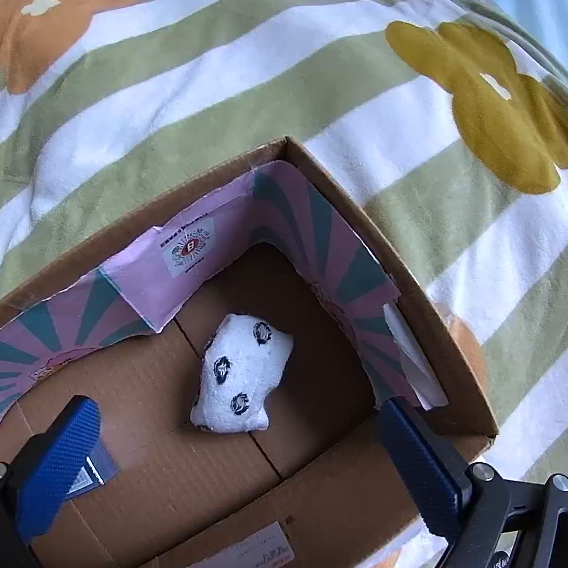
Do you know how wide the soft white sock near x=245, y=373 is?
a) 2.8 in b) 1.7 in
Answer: b)
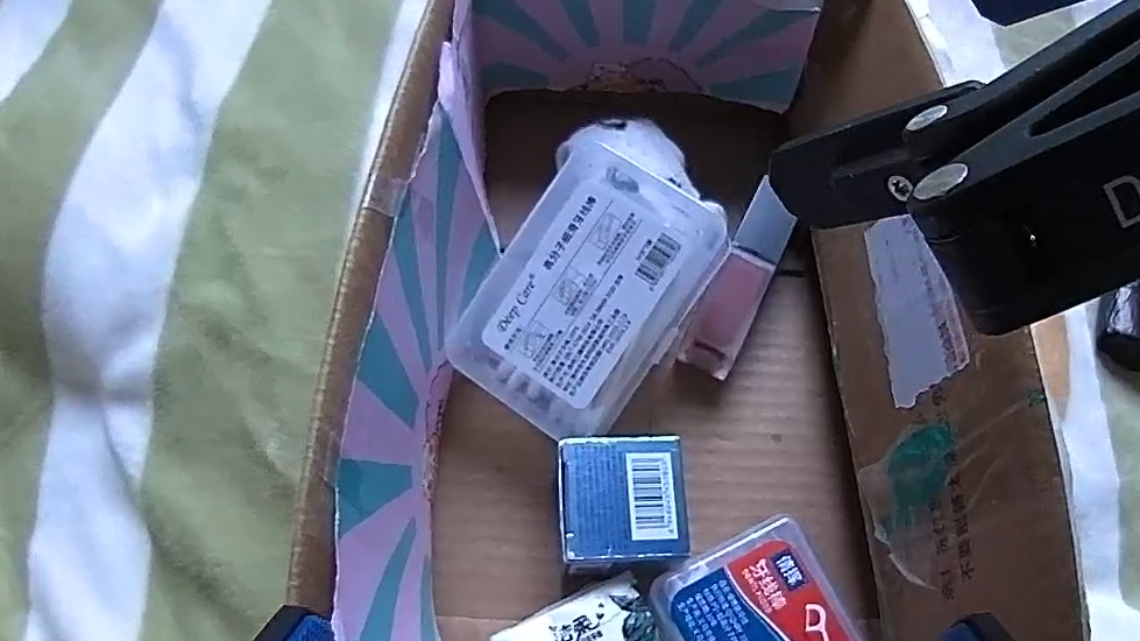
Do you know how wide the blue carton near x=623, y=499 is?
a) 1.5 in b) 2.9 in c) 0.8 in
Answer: a)
